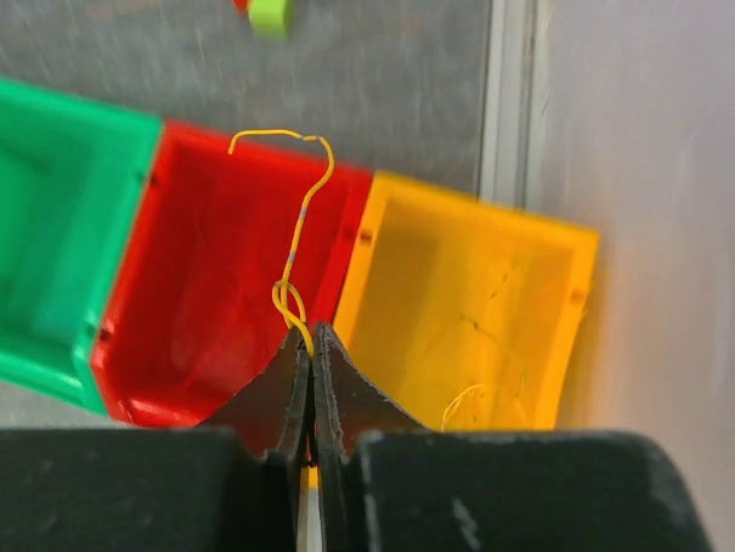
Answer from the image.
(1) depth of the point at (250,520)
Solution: ~4.5 cm
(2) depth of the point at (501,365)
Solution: ~34.5 cm
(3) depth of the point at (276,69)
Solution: ~37.1 cm
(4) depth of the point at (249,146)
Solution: ~28.3 cm
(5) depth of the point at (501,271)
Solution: ~33.7 cm
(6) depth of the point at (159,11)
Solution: ~37.6 cm
